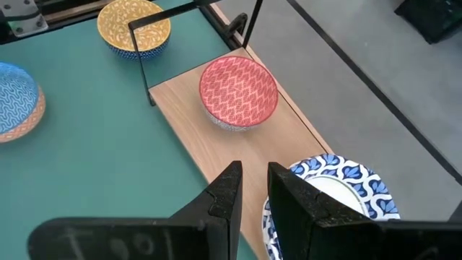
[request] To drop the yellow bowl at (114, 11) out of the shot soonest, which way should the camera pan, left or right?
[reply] Right
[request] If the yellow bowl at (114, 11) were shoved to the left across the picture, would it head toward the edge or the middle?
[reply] The edge
